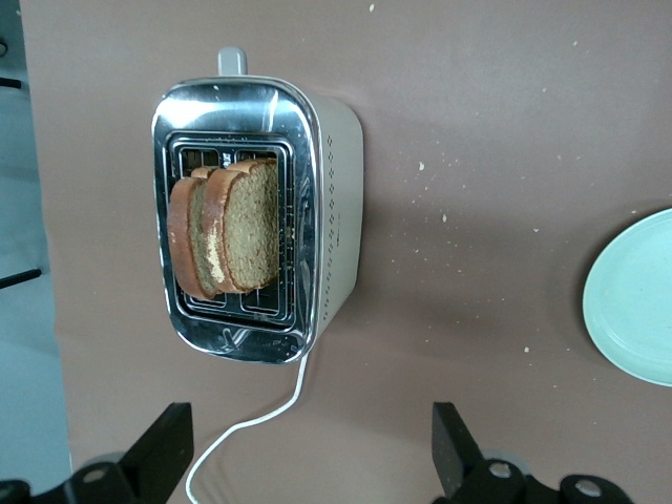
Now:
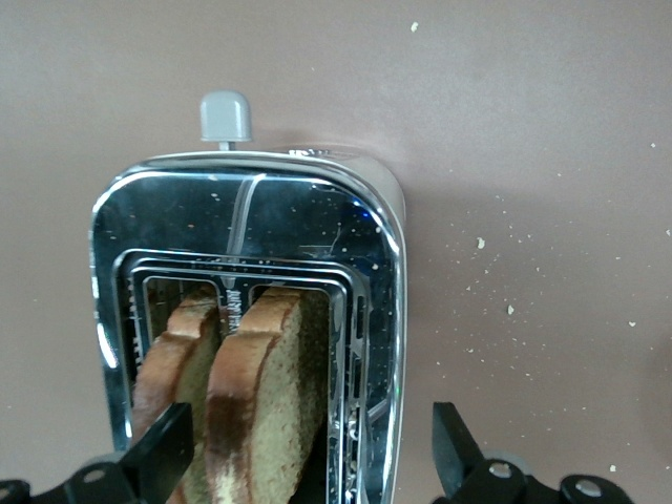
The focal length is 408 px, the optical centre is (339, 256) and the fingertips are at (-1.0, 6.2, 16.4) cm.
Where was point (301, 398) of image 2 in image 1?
[266, 229]
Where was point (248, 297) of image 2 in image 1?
[234, 157]
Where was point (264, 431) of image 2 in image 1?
[235, 221]
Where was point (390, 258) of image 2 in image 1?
[307, 130]
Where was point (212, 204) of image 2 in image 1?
[215, 102]
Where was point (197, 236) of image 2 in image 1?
[208, 121]
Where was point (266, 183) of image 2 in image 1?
[243, 90]
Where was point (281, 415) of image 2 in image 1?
[249, 225]
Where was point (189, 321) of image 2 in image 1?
[202, 171]
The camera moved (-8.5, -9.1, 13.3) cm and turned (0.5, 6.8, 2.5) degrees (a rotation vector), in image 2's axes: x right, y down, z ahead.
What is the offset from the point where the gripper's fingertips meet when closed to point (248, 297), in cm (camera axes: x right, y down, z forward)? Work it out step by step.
Same point in image 1: (234, 157)
Lens distortion: small
Corrected for the turn = (234, 157) rotated by (-0.5, -6.8, -2.5) degrees = (176, 163)
Disparity in y = 163 - 297 = -134 px
Pixels from centre = 163 - 256 = -93 px
Depth = (focal length · move down - pixels from centre · move ahead) / disparity = (408 · (-9.1) - (-93) · 13.3) / (-134) = (-3712.8 - (-1236.9)) / (-134) = -2475.9 / (-134) = 18.5 cm
Right of the camera = (x - centre x) · depth / focal length = (248 - 339) · 18.5 / 408 = -4.1 cm
Down from the camera = (y - centre y) · depth / focal length = (297 - 256) · 18.5 / 408 = 1.9 cm
Offset = (right, down, depth) - fingertips = (-4.1, 1.9, 18.5) - (-1.0, 6.2, 16.4) = (-3.1, -4.3, 2.1) cm
Would closing now pinch that exact spot? no
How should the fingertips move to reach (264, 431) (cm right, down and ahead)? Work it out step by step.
Same point in image 1: (235, 221)
Lens distortion: small
Corrected for the turn = (235, 221) rotated by (-0.5, -6.8, -2.5) degrees = (180, 229)
Disparity in y = 229 - 431 = -202 px
Pixels from centre = 229 - 256 = -27 px
Depth = (focal length · move down - pixels from centre · move ahead) / disparity = (408 · (-9.1) - (-27) · 13.3) / (-202) = (-3712.8 - (-359.1)) / (-202) = -3353.7 / (-202) = 16.6 cm
Right of the camera = (x - centre x) · depth / focal length = (264 - 339) · 16.6 / 408 = -3.1 cm
Down from the camera = (y - centre y) · depth / focal length = (431 - 256) · 16.6 / 408 = 7.1 cm
Offset = (right, down, depth) - fingertips = (-3.1, 7.1, 16.6) - (-1.0, 6.2, 16.4) = (-2.1, 0.9, 0.2) cm
Would closing now pinch that exact spot? maybe
